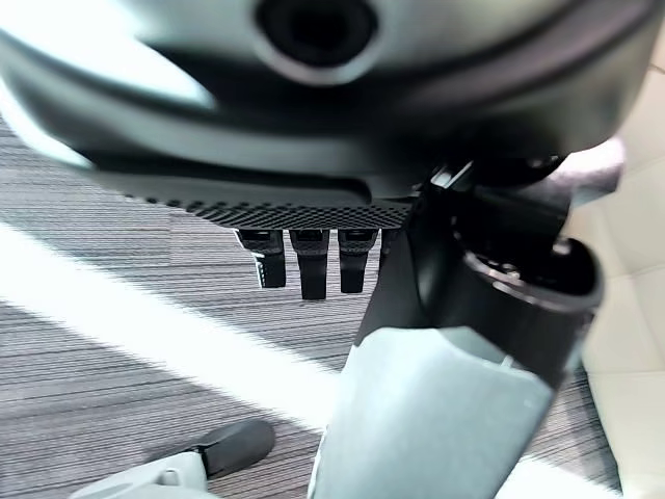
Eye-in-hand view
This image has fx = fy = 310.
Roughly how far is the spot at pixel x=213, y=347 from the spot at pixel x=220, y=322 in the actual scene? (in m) about 0.044 m
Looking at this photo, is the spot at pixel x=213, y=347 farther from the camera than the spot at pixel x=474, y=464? yes
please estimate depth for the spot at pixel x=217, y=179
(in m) about 0.061 m
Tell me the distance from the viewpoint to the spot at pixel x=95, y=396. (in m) about 0.493 m
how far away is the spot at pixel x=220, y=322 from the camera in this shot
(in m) about 0.569 m
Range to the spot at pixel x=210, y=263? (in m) about 0.590 m
